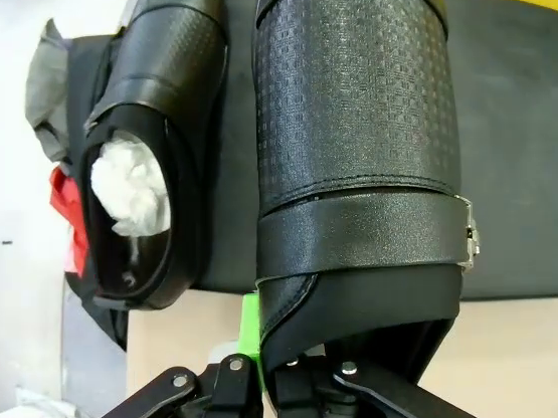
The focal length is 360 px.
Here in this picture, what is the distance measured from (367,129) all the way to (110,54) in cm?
64.2

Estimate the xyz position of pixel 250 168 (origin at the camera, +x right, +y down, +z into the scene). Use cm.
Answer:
(-2.1, -3.0, 27.1)

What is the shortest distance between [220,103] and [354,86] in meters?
0.187

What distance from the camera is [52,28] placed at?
0.605 meters

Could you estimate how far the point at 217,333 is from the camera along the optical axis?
338 mm

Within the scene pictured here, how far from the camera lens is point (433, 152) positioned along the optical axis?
0.100 metres

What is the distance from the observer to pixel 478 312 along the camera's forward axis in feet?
1.008

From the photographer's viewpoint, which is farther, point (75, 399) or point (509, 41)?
point (75, 399)

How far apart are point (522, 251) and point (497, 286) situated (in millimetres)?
35

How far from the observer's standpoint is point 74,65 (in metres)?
0.586

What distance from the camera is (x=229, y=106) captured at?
268 millimetres

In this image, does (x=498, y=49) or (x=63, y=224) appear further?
(x=63, y=224)

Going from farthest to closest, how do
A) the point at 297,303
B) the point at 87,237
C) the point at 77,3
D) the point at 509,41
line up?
1. the point at 77,3
2. the point at 509,41
3. the point at 87,237
4. the point at 297,303

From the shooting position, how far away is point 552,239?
0.796 ft

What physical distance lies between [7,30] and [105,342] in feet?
7.080

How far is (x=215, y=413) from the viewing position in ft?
0.267

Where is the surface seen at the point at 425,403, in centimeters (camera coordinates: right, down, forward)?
(3.8, 4.9, 7.8)

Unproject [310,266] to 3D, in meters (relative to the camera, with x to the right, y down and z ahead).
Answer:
(0.008, 0.015, 0.096)

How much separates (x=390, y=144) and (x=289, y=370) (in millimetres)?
71

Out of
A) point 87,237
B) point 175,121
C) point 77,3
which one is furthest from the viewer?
point 77,3

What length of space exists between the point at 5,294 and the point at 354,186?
1943 millimetres

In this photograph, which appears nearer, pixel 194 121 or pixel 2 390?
pixel 194 121

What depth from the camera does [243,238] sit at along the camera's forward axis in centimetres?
27.6
